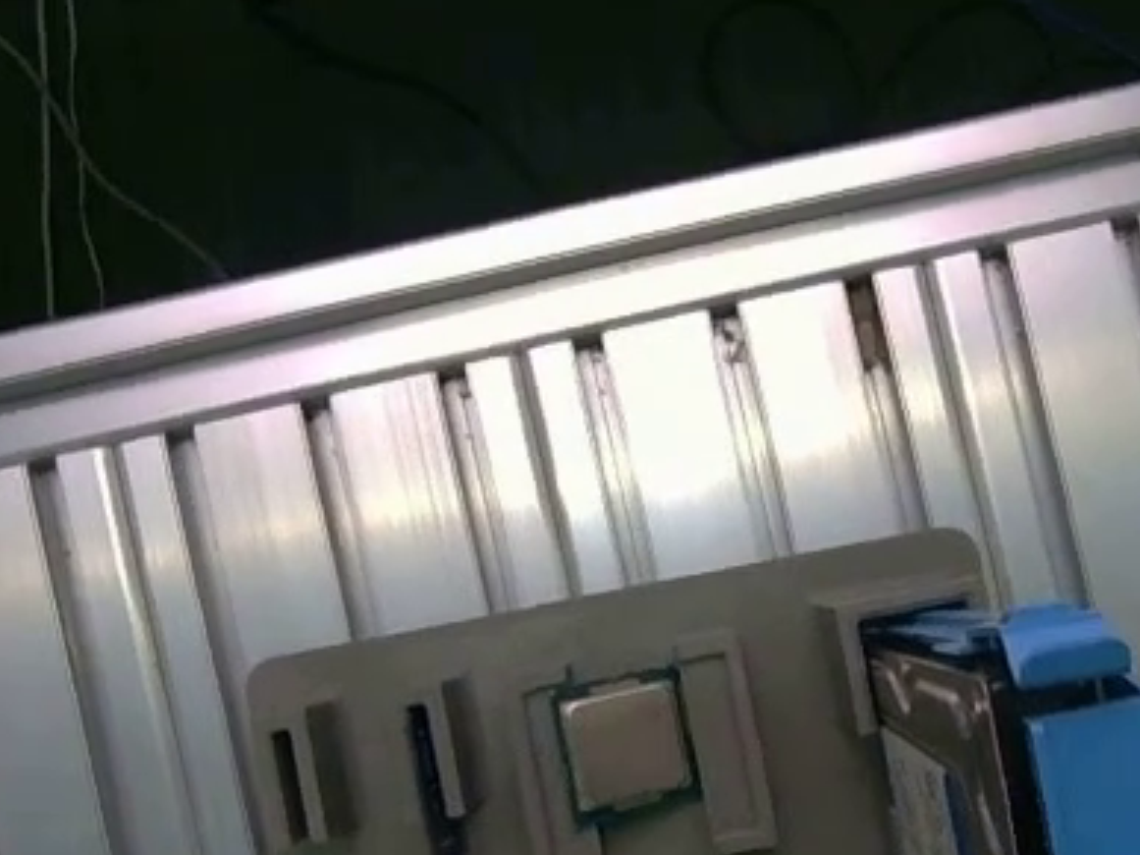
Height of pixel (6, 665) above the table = 0.0 inches
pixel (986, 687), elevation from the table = 6.1 inches
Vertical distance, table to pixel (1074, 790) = 6.3 inches
